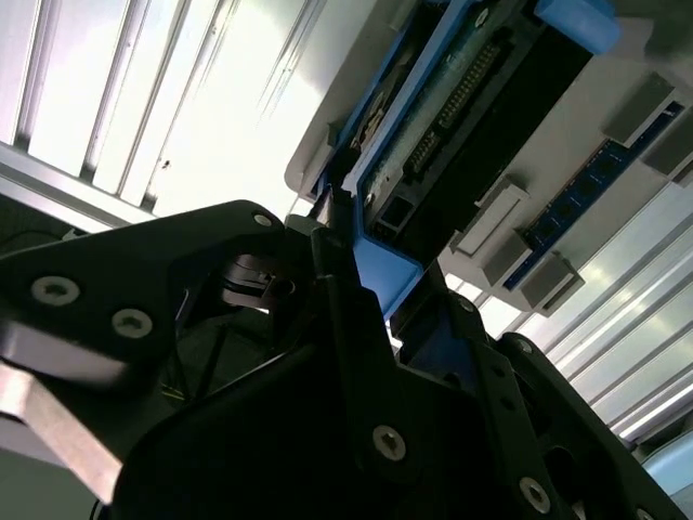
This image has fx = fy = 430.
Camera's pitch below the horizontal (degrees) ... 59
